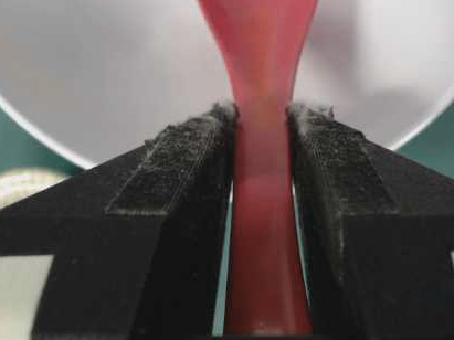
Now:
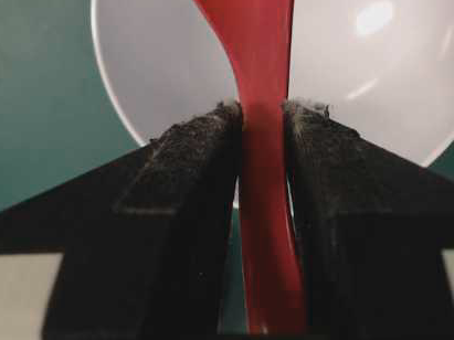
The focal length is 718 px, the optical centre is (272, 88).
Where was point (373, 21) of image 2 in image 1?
out of view
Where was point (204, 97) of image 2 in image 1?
[101, 2]
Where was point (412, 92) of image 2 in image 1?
out of view
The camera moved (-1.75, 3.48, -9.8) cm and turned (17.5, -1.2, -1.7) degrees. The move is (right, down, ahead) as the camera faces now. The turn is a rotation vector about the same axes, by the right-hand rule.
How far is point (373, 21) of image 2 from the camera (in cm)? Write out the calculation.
In image 1: out of view, so can't triangulate
Depth ≈ 31.6 cm
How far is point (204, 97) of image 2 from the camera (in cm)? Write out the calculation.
In image 1: (101, 2)
Lens distortion: small
With the camera's turn undone = (101, 2) rotated by (-17.5, 1.2, 1.7) degrees = (115, 218)
Parallax in y = 218 − 97 = 121 px
Pixels from centre = 218 − 88 = 130 px
Depth = (focal length × move down − pixels from centre × move ahead) / parallax = (718 × 3.48 − 130 × (-9.8)) / 121 = (2498.64 − (-1274)) / 121 = 3772.64 / 121 = 31.2 cm
